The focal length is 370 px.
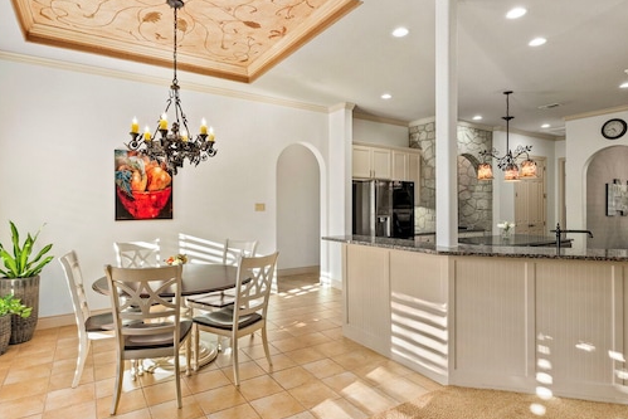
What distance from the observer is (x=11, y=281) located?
340 centimetres

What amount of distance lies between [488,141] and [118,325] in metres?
7.11

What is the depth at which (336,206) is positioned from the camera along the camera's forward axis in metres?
5.90

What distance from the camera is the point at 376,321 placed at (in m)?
3.35

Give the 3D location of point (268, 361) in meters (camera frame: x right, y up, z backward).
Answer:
(-0.37, -1.23, -2.99)

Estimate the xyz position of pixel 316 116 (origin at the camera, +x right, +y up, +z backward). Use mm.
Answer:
(34, 1497, -5912)

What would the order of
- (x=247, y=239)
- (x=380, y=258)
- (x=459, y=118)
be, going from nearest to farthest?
(x=380, y=258) → (x=247, y=239) → (x=459, y=118)

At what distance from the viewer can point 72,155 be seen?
4.00m

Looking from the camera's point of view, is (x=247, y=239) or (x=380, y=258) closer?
(x=380, y=258)

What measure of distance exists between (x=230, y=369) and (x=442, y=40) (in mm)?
3069

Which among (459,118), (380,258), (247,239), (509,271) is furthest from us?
(459,118)

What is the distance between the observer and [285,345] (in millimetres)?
3465

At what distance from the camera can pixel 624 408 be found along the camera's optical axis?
2.42 metres

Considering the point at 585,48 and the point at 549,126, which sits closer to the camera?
the point at 585,48

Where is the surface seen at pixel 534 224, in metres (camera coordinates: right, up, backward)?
(4.59, -0.31, -7.87)

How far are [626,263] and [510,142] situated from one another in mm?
5855

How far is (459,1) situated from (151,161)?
3602 mm

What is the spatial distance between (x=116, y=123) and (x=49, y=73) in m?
0.80

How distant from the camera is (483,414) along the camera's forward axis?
2.35 meters

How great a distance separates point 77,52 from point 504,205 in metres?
7.37

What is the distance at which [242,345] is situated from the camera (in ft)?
11.4

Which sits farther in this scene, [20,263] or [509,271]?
[20,263]

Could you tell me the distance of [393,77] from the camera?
179 inches
